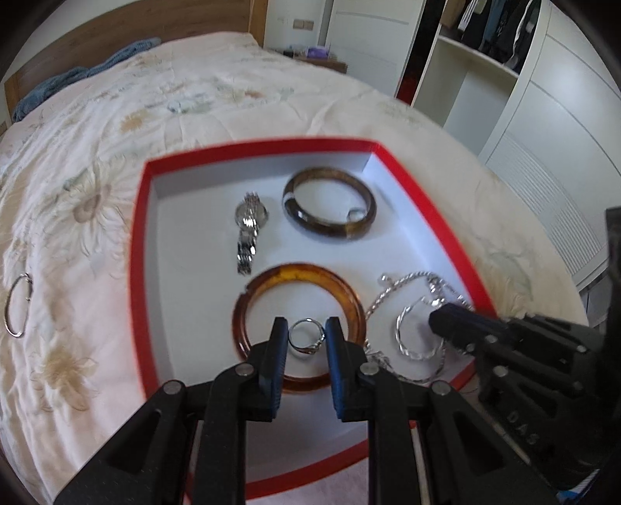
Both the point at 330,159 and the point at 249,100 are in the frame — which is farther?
the point at 249,100

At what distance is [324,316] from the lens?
0.460ft

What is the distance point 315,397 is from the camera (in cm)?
11.4

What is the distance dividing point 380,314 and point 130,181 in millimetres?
246

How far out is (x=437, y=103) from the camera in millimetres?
1127

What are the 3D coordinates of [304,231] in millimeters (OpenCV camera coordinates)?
(-2, -22, 172)

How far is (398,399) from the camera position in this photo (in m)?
0.060

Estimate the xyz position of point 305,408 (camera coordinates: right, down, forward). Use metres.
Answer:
(-0.001, 0.079, 0.110)

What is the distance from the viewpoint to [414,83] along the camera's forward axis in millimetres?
1009

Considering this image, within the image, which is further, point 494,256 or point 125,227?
point 494,256

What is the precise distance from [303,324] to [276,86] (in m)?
0.431

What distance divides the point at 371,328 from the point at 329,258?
55mm

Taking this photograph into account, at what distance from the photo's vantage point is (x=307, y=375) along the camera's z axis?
118 millimetres

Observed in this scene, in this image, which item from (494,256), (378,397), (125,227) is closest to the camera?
(378,397)

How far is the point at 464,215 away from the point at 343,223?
0.468 feet

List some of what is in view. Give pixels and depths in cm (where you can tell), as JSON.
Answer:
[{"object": "silver watch", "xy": [248, 233], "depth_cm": 15.9}, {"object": "amber bangle", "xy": [299, 288]}, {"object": "silver ring", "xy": [307, 337]}, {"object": "red box", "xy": [140, 249], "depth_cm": 11.2}, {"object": "dark bangle", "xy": [330, 208]}, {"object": "silver hoop", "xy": [18, 307]}]

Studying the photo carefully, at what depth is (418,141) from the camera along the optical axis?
10.51 inches

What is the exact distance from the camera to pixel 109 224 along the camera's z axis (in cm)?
14.6
